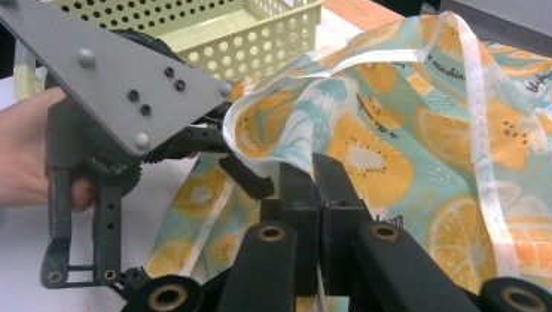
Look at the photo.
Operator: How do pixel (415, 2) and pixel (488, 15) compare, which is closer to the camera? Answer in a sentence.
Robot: The nearer to the camera, of pixel (415, 2) and pixel (488, 15), is pixel (415, 2).
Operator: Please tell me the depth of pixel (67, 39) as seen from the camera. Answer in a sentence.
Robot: The estimated depth of pixel (67, 39) from the camera is 121 mm.
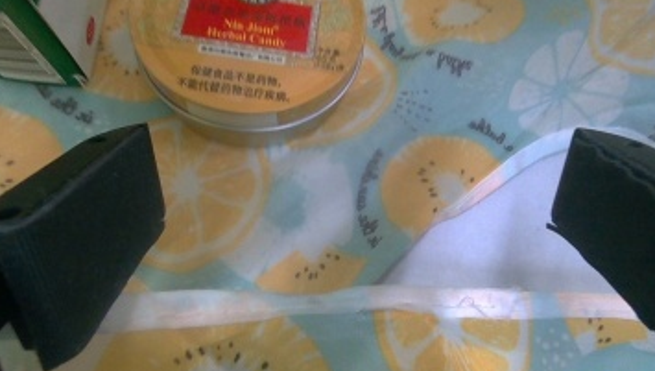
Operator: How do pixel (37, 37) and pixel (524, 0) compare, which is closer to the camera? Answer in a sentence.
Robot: The nearer to the camera, of pixel (37, 37) and pixel (524, 0), is pixel (37, 37).
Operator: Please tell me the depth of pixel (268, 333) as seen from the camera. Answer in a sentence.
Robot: The estimated depth of pixel (268, 333) from the camera is 106 mm.
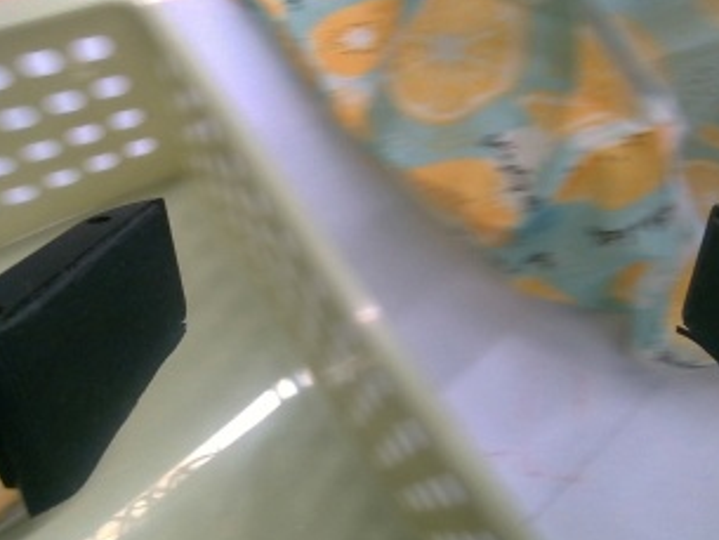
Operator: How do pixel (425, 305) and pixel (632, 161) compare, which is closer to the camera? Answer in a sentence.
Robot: The nearer to the camera, of pixel (425, 305) and pixel (632, 161), is pixel (632, 161).
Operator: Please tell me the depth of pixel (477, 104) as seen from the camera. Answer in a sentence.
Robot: The estimated depth of pixel (477, 104) from the camera is 205 mm.
